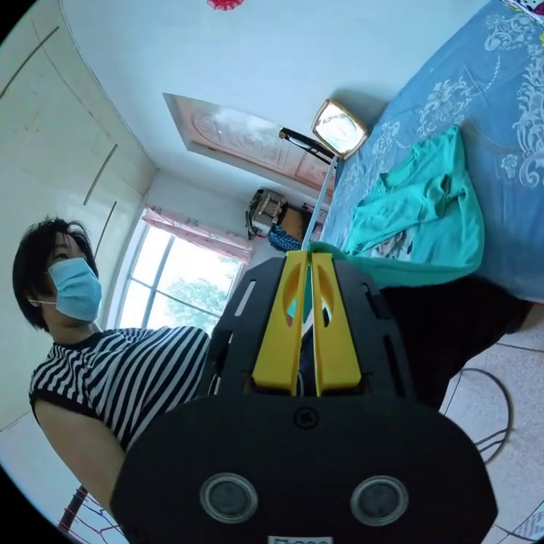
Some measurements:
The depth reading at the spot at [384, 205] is 0.7 metres.
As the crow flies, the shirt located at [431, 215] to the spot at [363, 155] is 0.9 metres.
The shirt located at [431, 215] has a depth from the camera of 0.4 metres.
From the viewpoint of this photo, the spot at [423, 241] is 0.4 metres away.
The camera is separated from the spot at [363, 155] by 1.1 metres.
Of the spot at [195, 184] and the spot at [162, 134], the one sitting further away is the spot at [195, 184].
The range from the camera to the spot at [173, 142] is 2.4 metres.
